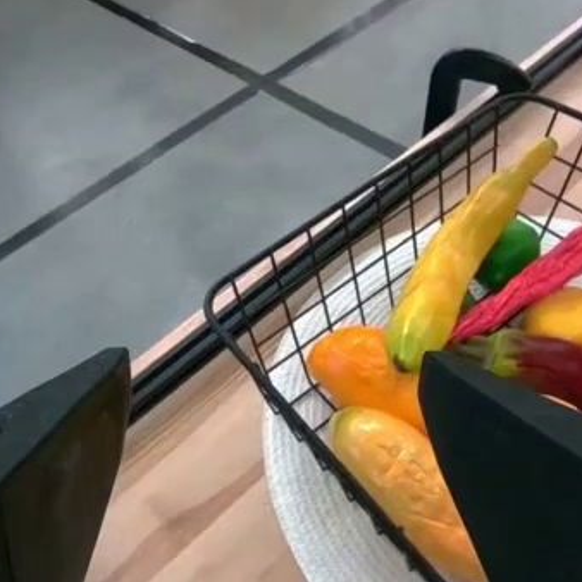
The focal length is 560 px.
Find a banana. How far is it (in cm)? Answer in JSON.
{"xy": [465, 248], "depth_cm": 37.2}
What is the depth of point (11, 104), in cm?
243.9
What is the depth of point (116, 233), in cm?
182.9
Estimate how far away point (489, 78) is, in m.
0.556
